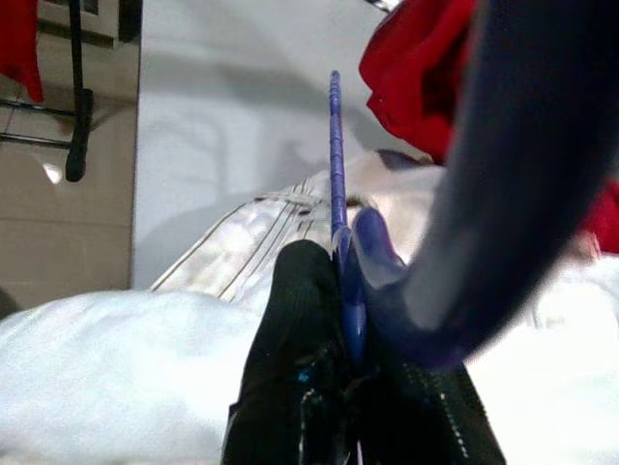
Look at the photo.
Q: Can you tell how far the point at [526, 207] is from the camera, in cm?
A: 6.3 cm
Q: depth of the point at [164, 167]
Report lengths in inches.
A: 11.7 in
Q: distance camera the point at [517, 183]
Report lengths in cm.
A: 6.3 cm
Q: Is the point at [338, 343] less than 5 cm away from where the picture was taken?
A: No
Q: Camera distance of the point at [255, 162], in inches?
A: 13.1 in
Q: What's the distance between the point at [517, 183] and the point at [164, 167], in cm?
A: 27.6 cm
